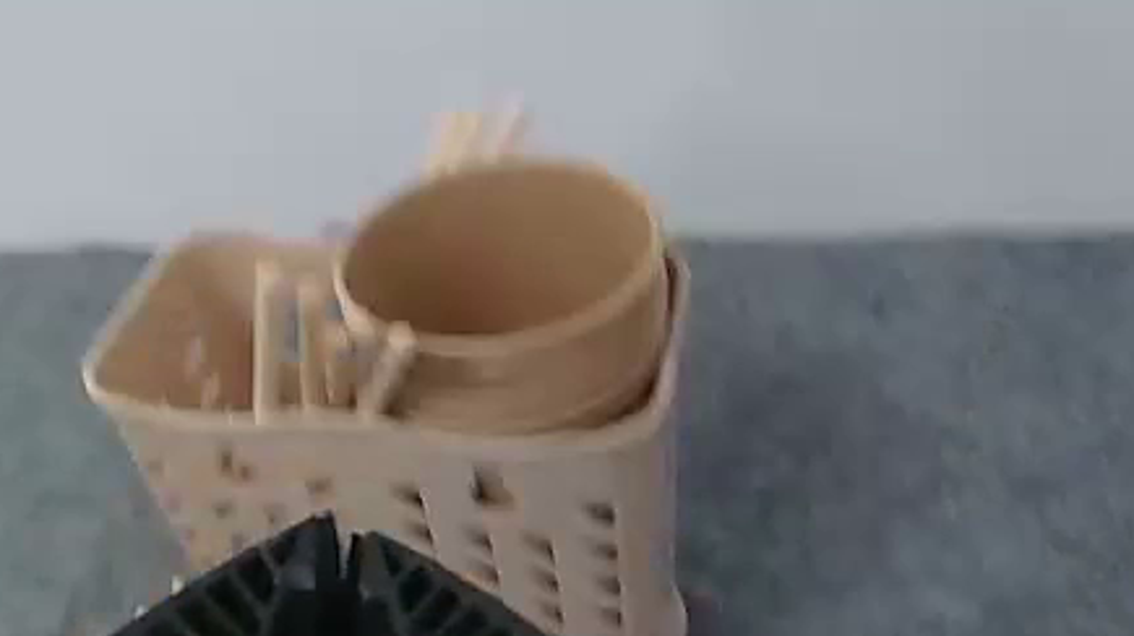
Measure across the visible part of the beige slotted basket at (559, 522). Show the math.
Physical size ≈ 14.3 cm
Edge pixels: (140, 467), (674, 490)
Apparent size = √((674 - 140)² + (490 - 467)²) = 534 px
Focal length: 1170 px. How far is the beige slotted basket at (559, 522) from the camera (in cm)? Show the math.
Depth = focal length · physical size / apparent size = 1170 · 14.3 / 534 = 31.3 cm
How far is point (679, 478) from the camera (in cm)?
44.5
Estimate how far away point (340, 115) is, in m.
0.547
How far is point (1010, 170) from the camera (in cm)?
50.0
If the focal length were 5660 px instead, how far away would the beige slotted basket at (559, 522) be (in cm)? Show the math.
Depth = focal length · physical size / apparent size = 5660 · 14.3 / 534 = 151.6 cm
